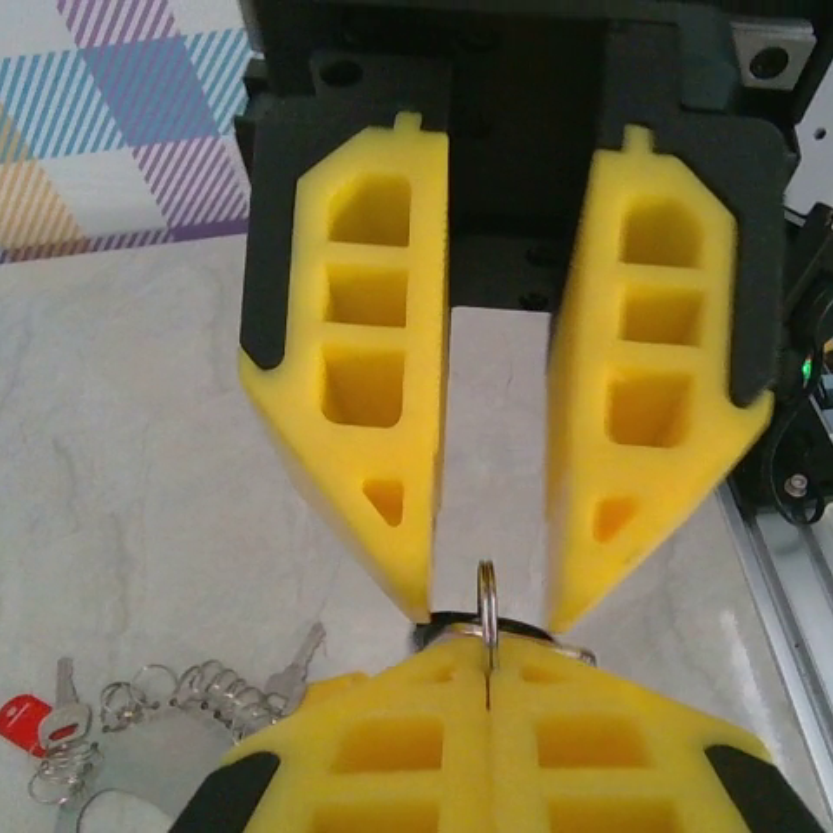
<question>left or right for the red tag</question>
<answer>Relative to the end effector, the red tag falls on the left.</answer>
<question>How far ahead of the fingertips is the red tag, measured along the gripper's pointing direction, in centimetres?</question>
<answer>Measured along the approach axis, the fingertips are short of the red tag by 19.4 cm.</answer>
